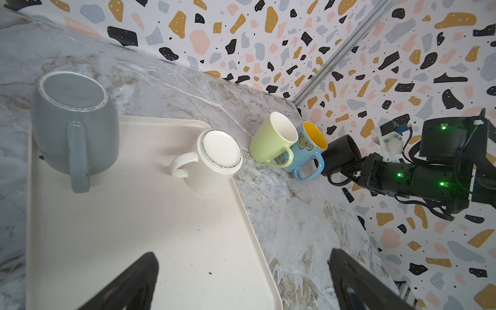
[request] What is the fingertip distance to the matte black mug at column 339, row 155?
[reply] ~16.9 inches
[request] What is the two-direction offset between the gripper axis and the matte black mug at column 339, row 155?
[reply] right by 9.5 inches, down by 3.9 inches
